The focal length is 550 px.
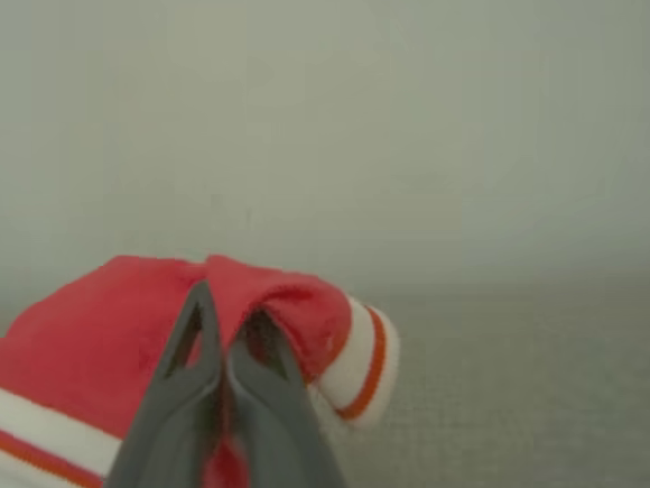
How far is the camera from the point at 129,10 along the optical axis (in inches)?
17.01

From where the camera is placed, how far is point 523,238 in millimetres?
531

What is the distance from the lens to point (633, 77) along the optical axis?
0.46m

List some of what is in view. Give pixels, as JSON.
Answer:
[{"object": "red fabric", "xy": [90, 351]}]

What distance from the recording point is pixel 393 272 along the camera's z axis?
550 millimetres

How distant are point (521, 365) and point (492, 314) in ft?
0.14

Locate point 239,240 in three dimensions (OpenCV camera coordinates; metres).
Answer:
(-0.085, -0.004, 0.536)

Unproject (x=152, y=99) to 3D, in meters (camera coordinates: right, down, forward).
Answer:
(-0.149, -0.126, 0.468)

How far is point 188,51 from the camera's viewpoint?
0.45 meters

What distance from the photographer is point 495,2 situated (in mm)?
434

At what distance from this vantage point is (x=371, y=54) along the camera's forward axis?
1.483 ft

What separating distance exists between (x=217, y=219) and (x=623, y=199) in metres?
0.36

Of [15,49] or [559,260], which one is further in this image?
[559,260]

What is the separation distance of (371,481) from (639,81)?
1.303 feet

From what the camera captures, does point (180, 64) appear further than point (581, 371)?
Yes

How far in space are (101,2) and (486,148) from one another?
339 mm

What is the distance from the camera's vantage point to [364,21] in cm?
43.9

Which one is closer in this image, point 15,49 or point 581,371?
point 581,371
